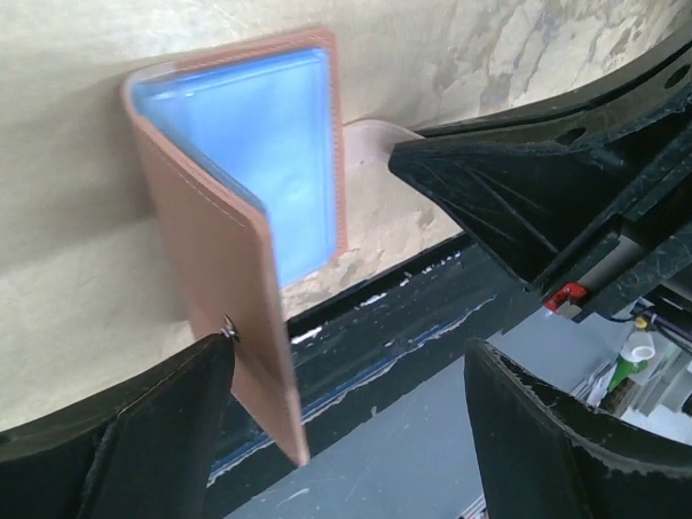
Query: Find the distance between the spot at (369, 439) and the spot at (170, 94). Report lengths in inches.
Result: Straight line: 11.4 in.
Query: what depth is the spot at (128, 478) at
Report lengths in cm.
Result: Around 8.4 cm.
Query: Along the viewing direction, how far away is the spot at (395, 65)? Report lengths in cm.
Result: That's 20.9 cm.
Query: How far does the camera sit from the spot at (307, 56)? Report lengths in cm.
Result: The camera is 17.0 cm from the spot at (307, 56).
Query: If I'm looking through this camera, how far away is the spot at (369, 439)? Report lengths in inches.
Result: Roughly 14.3 in from the viewpoint.
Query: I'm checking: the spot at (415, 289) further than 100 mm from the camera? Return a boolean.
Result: true
